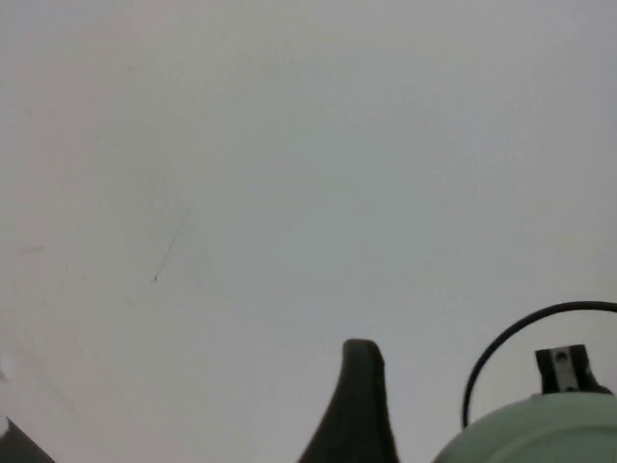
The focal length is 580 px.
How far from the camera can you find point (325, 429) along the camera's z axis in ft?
0.27

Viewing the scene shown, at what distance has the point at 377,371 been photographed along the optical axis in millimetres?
100

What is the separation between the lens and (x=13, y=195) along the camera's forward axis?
1.342 feet

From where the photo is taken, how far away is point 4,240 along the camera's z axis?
414 millimetres

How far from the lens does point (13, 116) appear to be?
0.41 metres

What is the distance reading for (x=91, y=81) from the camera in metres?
0.39
